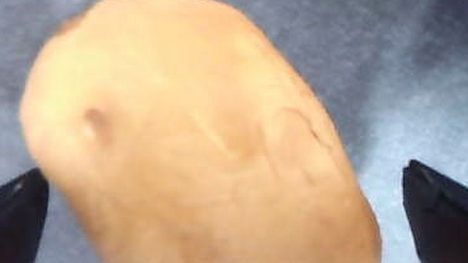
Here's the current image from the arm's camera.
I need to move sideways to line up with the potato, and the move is 0.6 centimeters left.
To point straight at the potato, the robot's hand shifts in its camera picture up.
